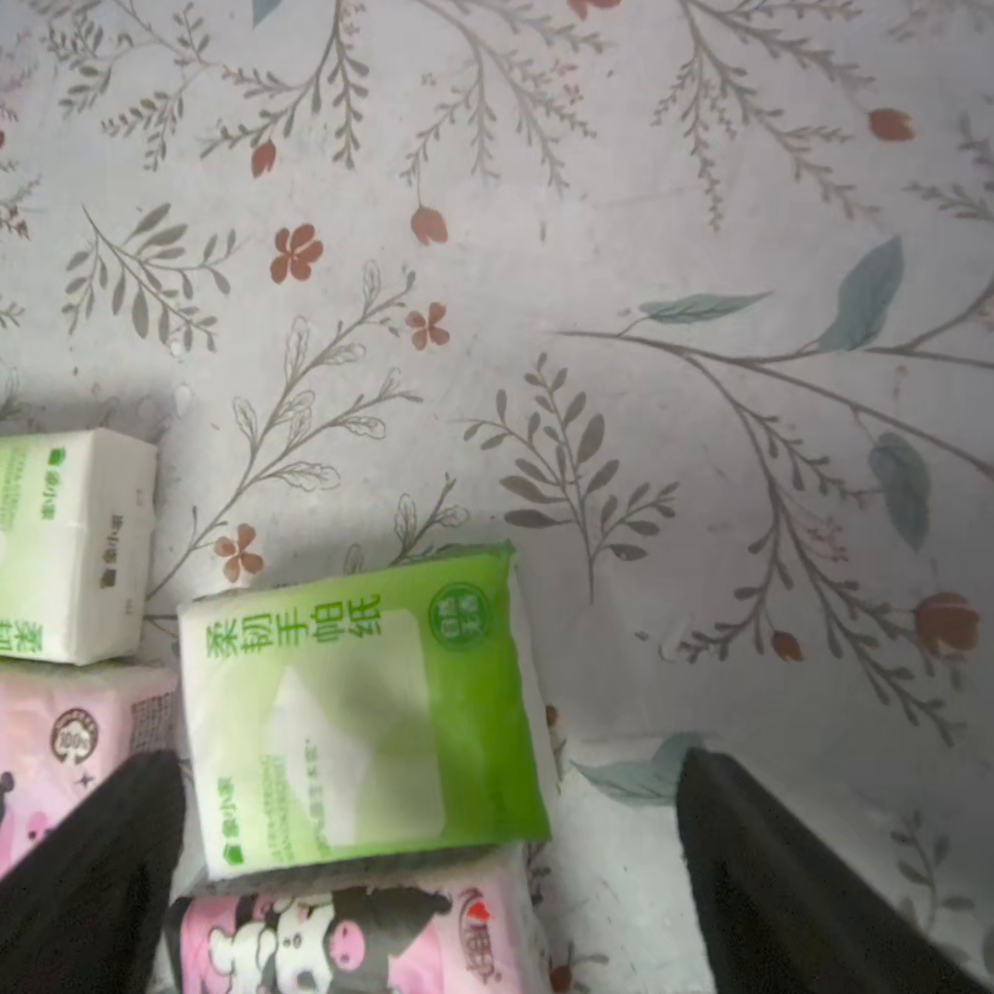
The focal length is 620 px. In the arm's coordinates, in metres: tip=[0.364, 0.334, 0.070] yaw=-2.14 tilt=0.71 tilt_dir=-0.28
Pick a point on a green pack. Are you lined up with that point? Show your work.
Green pack: pixel (365, 707)
Where the gripper would land if lowered straight down: (461, 751)
Offset right in the image ~ -0.020 m
Offset up in the image ~ 0.006 m
Image right, in the arm's axes = (cos(yaw), sin(yaw)) = (cos(-2.14), sin(-2.14)) = (-0.539, -0.842)
Image up, in the arm's axes = (-sin(yaw), cos(yaw)) = (0.842, -0.539)
Move = offset right * image right + offset up * image up = -0.020 * (-0.539, -0.842) + 0.006 * (0.842, -0.539) = (0.016, 0.014) m
New position = tip + move = (0.364, 0.334) + (0.016, 0.014) = (0.380, 0.348) m
Distance to move = sqrt(0.016**2 + 0.014**2) = 0.021 m
Lined up (within 0.02 m)? 0.021 >= 0.02, so no
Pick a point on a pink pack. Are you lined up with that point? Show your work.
Pink pack: pixel (39, 725)
Where the gripper would land if lowered straight down: (461, 751)
Offset right in the image ~ -0.097 m
Offset up in the image ~ -0.002 m
Image right, in the arm's axes = (cos(yaw), sin(yaw)) = (cos(-2.14), sin(-2.14)) = (-0.539, -0.842)
Image up, in the arm's axes = (-sin(yaw), cos(yaw)) = (0.842, -0.539)
Move = offset right * image right + offset up * image up = -0.097 * (-0.539, -0.842) + (-0.002) * (0.842, -0.539) = (0.051, 0.083) m
New position = tip + move = (0.364, 0.334) + (0.051, 0.083) = (0.415, 0.417) m
Distance to move = sqrt(0.051**2 + 0.083**2) = 0.097 m
Lined up (within 0.02 m)? 0.097 >= 0.02, so no
